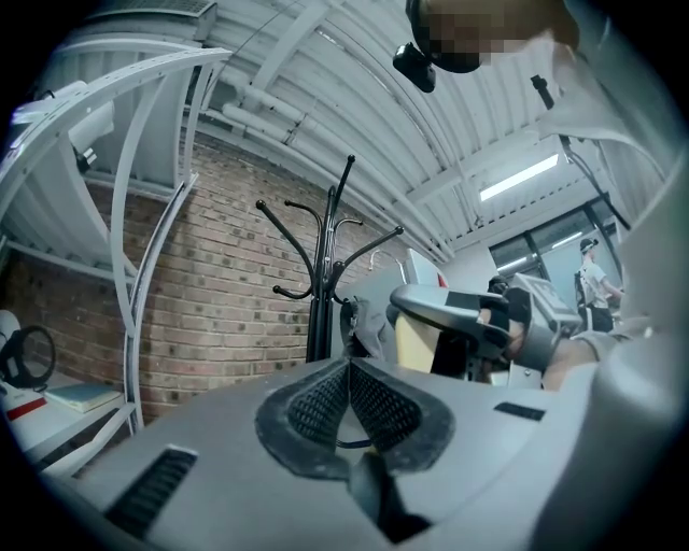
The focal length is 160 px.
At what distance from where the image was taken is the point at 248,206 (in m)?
0.82

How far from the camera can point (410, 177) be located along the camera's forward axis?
1.69 meters

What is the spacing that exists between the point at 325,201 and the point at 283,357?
4.027 ft

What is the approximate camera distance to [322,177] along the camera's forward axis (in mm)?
1290

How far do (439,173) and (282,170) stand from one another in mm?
1741

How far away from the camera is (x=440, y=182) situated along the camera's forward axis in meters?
1.59

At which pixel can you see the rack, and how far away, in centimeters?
[323, 291], 37.1 centimeters

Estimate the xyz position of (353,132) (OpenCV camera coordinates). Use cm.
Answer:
(6.8, -131.5, 120.3)

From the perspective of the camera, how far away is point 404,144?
1.32m

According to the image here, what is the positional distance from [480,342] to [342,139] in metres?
1.77

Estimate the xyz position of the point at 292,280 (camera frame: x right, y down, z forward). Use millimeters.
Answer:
(-300, 23, 879)

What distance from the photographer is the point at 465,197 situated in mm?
1954

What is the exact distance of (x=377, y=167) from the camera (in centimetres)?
156.4

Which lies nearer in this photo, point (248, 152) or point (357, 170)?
point (248, 152)

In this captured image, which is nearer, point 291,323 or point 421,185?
point 291,323

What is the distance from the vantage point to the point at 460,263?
292.4 centimetres

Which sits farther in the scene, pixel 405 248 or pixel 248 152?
pixel 405 248

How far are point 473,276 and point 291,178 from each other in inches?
133.66
